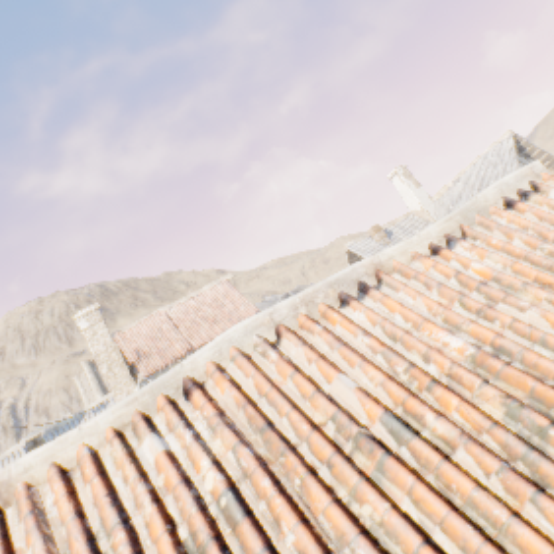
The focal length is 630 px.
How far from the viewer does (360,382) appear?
165 inches

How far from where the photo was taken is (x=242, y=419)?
414cm

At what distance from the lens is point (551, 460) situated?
3443 mm

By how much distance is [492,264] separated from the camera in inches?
194

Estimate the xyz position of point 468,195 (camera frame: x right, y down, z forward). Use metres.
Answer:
(9.35, -4.16, 30.66)

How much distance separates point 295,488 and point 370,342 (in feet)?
3.69

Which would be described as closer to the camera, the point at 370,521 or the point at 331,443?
the point at 370,521

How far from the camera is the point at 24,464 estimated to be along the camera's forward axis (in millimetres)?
4104

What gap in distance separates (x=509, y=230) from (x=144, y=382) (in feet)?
95.1

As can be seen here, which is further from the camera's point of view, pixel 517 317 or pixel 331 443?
pixel 517 317

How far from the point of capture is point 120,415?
4311 mm

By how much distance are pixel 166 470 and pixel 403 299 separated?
2.02 m

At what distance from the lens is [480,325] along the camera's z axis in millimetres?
4326

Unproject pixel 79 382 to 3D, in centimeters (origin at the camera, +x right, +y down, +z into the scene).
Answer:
(-2248, 1104, 7564)

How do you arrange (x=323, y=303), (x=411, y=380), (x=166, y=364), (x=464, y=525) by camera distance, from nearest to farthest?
(x=464, y=525) < (x=411, y=380) < (x=323, y=303) < (x=166, y=364)

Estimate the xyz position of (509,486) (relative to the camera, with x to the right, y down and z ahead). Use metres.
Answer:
(1.13, 0.97, 3.38)

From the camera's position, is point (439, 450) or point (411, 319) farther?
point (411, 319)

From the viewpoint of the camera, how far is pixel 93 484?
3933 millimetres

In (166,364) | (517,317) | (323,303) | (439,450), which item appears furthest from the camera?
(166,364)

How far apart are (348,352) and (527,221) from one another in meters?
2.04

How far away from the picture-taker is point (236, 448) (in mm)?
3906

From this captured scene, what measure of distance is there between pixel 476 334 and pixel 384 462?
1.16 metres

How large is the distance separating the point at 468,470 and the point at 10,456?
72.8 feet
